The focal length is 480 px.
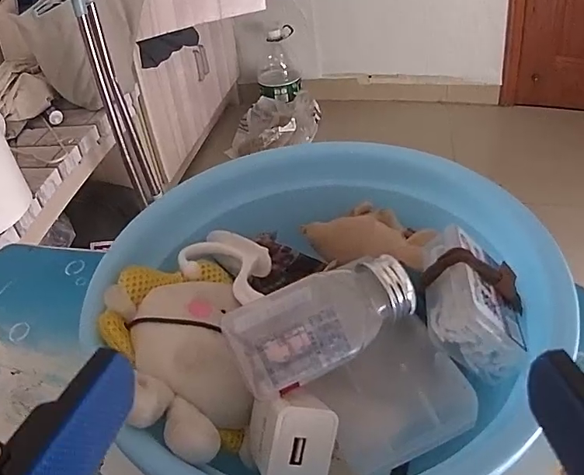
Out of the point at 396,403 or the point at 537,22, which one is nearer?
the point at 396,403

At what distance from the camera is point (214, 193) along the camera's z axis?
320mm

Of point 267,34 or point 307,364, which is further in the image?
point 267,34

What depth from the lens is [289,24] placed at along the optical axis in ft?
5.15

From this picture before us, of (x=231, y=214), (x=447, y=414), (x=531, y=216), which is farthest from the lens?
(x=231, y=214)

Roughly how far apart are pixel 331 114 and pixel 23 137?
3.521 feet

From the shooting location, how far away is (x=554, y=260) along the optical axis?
22.4cm

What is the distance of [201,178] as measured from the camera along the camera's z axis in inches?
12.49

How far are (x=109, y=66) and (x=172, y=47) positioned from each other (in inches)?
14.04

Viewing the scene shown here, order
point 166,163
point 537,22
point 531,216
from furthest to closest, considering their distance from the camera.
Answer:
point 537,22 > point 166,163 > point 531,216

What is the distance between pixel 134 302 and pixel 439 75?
1608 millimetres

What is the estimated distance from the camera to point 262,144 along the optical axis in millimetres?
1450

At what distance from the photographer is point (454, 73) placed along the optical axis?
1573mm

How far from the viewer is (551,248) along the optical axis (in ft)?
0.76

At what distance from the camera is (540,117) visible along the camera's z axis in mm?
1520

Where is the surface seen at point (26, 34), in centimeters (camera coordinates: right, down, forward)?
(-52.6, -38.2, 76.4)

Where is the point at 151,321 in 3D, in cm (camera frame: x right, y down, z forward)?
(-6.7, 4.0, 21.8)

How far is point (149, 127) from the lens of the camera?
111.2 cm

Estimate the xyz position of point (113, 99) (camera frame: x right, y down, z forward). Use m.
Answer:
(-0.322, -0.242, 0.786)

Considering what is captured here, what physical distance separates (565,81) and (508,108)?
25.0cm

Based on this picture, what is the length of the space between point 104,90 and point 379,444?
76.2 cm

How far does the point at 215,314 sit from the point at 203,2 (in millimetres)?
975

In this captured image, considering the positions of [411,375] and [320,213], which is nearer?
[411,375]
